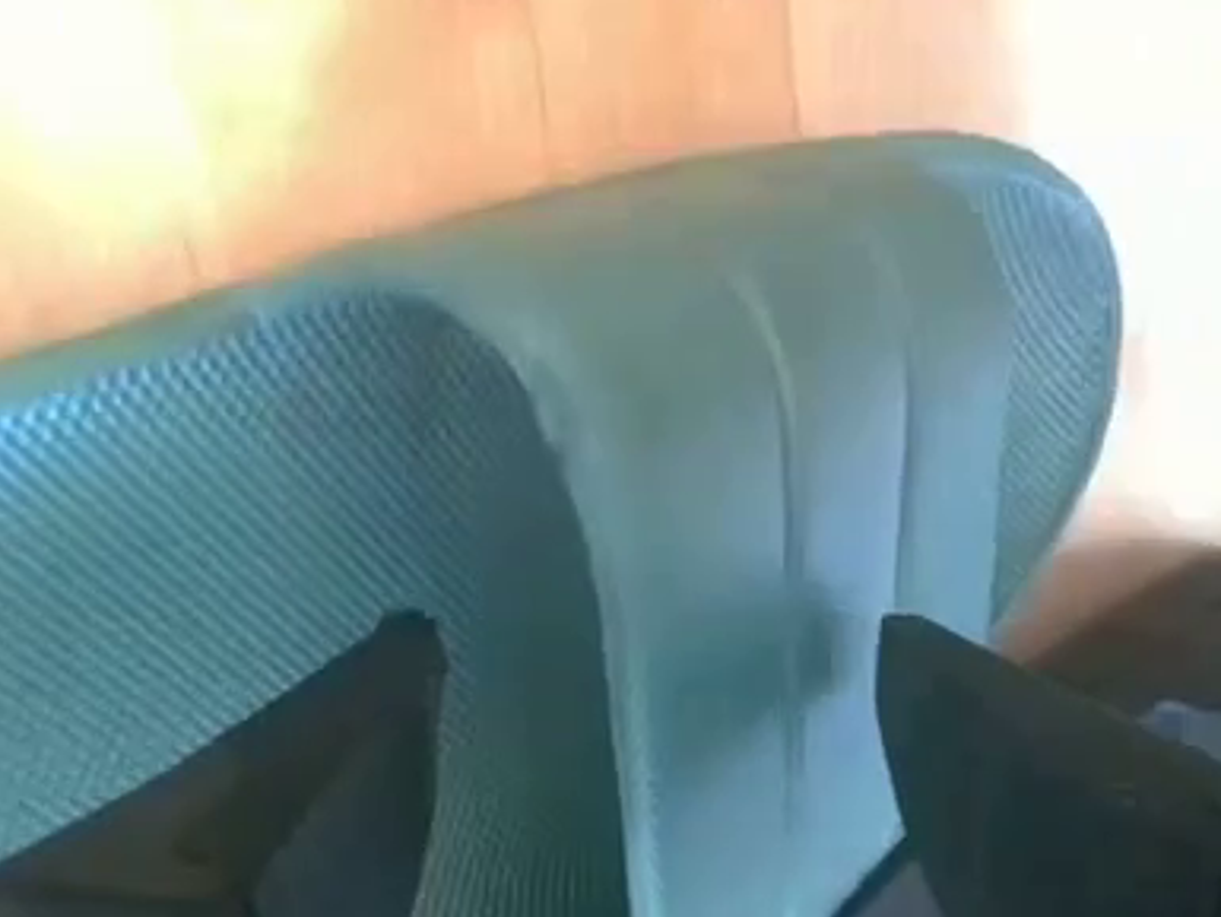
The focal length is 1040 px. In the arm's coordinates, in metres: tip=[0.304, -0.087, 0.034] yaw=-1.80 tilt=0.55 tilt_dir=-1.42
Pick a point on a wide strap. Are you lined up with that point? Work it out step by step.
Wide strap: pixel (753, 537)
Spot straight below the gripper: (671, 684)
Gap right in the image ~ 0.007 m
Gap up in the image ~ 0.016 m
Image right, in the arm's axes = (cos(yaw), sin(yaw)) = (cos(-1.80), sin(-1.80)) = (-0.227, -0.974)
Image up, in the arm's axes = (-sin(yaw), cos(yaw)) = (0.974, -0.227)
Move = gap right * image right + gap up * image up = 0.007 * (-0.227, -0.974) + 0.016 * (0.974, -0.227) = (0.014, -0.010) m
Target = tip + move = (0.304, -0.087) + (0.014, -0.010) = (0.318, -0.097) m
Length of the move = sqrt(0.014**2 + (-0.010)**2) = 0.017 m
Lined up (within 0.02 m)? 0.017 < 0.02, so yes
